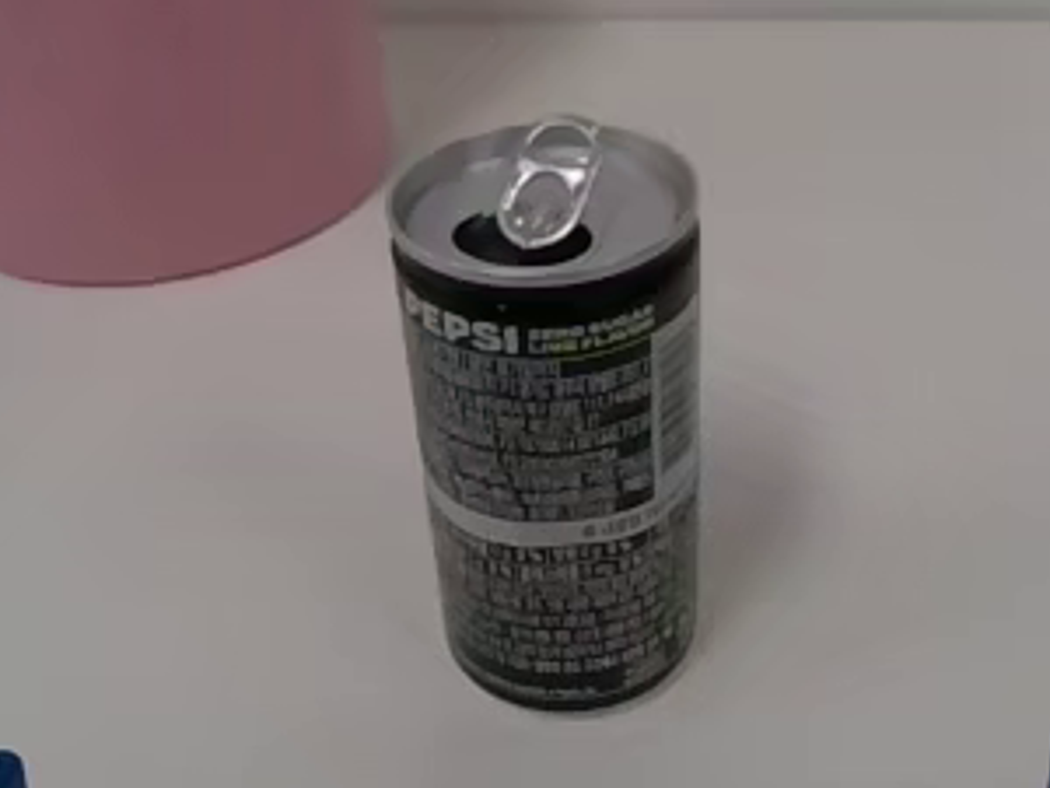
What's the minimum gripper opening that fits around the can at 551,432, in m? It measures about 0.049m.
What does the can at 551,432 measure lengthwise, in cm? Around 11.1cm long.
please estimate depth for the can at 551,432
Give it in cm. Approximately 22.5cm.
